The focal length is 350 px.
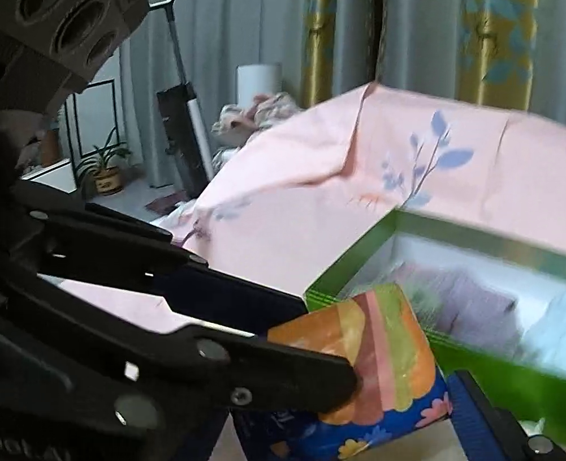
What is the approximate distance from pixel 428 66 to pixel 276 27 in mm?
645

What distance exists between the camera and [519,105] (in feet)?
2.515

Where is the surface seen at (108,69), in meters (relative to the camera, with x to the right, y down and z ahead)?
(-1.268, -1.165, 2.051)

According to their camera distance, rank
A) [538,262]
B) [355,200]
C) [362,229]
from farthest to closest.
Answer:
[355,200] > [362,229] > [538,262]

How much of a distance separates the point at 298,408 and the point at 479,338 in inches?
8.21

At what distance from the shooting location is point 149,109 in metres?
1.997

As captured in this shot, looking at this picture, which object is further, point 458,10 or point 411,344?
point 458,10

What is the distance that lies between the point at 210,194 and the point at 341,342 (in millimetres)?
654

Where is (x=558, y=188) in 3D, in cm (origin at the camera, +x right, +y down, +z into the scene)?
(40.7, -8.1, 40.1)

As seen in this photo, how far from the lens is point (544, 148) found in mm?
428

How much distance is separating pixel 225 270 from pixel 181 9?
5.748 ft

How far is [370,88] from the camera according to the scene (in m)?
0.689

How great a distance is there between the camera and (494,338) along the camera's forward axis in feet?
0.741

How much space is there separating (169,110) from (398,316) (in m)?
1.371

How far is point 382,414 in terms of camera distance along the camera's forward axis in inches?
3.62

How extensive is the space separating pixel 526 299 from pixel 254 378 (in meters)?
0.367

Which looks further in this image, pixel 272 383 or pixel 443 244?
pixel 443 244

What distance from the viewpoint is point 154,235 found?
0.134m

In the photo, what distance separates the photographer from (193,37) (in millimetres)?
1553

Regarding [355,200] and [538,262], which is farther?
[355,200]

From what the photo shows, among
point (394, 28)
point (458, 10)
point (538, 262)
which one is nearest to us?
point (538, 262)

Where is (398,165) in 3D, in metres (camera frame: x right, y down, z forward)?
(0.204, -0.123, 0.600)

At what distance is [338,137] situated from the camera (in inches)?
25.95
